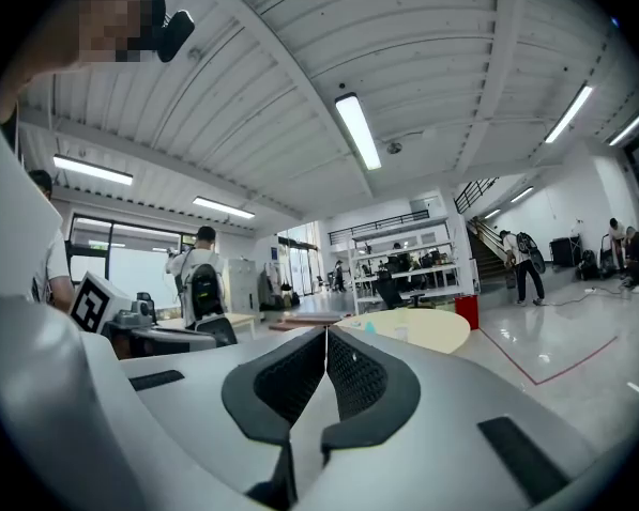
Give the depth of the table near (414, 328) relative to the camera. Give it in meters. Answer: 0.89 metres.
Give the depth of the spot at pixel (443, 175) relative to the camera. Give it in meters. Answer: 2.53 metres.
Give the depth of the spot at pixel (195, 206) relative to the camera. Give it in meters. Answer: 2.97 metres.
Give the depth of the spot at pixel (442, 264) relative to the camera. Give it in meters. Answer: 2.97 metres.
